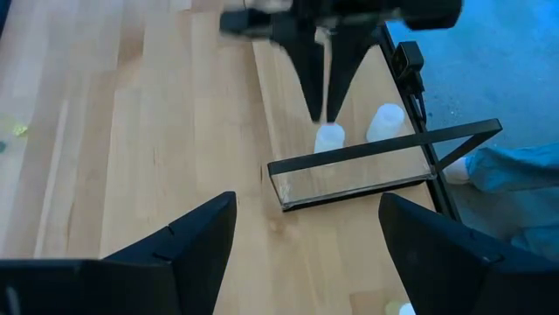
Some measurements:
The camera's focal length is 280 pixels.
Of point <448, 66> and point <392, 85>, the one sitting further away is point <448, 66>.
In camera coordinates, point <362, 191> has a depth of 36.4 cm.
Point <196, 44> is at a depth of 52.6 cm.
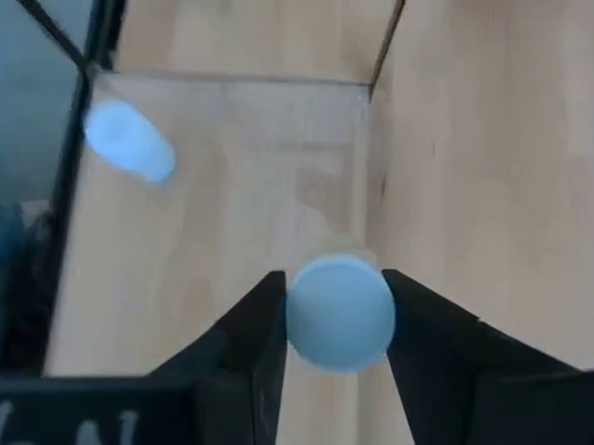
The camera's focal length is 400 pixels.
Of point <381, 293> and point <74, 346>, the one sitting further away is point <74, 346>.
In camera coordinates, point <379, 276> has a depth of 9.3 cm.
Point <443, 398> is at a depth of 7.0 cm.
